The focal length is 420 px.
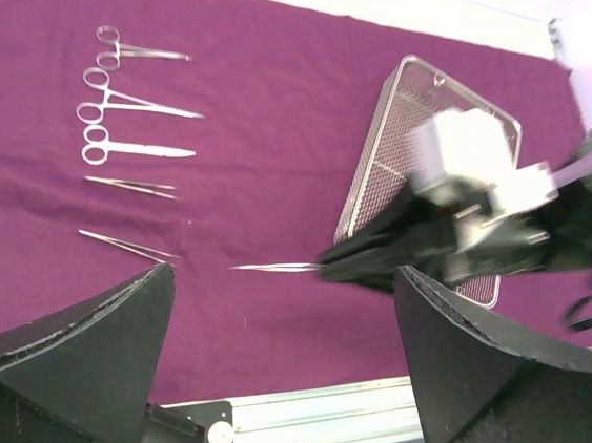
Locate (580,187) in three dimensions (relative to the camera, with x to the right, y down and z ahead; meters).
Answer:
(0.152, -0.018, 0.217)

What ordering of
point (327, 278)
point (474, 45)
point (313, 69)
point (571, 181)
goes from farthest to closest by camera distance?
point (474, 45), point (313, 69), point (327, 278), point (571, 181)

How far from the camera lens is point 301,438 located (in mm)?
508

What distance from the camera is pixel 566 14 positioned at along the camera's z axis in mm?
952

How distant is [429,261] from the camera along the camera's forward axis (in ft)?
0.830

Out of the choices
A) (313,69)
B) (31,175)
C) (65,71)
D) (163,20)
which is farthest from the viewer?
(313,69)

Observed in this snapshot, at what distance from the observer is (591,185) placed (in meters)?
0.210

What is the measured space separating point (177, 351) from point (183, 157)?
246 mm

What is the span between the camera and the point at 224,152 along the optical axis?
572mm

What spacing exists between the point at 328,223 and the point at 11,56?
45.4cm

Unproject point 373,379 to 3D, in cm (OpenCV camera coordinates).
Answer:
(10.6, 21.6, 56.1)

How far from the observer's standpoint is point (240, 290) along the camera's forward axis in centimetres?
52.8

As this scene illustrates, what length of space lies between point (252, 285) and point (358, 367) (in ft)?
0.599

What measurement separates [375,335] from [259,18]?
0.517 m

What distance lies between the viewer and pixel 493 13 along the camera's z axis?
89.1cm

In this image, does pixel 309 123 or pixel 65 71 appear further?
pixel 309 123

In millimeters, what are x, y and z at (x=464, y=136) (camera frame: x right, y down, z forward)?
(85, -43, 207)

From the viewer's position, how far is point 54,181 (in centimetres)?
48.3

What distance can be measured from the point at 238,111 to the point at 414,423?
505mm

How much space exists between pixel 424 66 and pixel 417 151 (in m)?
0.500

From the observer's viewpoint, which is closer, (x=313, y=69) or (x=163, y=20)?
(x=163, y=20)

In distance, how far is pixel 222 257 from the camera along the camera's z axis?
531 mm
